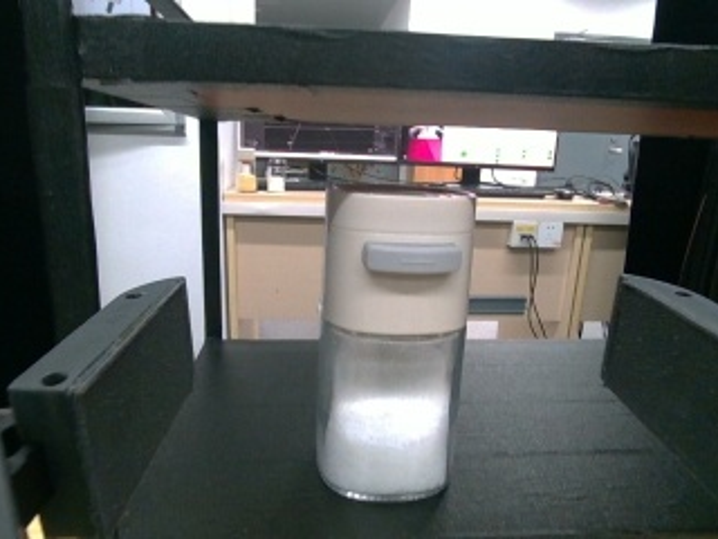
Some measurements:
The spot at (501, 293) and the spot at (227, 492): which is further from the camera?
spot at (501, 293)
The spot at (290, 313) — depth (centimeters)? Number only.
165
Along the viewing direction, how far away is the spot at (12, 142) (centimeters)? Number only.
121
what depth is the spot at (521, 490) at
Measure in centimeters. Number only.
18
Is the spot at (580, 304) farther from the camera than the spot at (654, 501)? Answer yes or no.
yes
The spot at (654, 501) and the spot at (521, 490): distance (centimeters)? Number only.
5
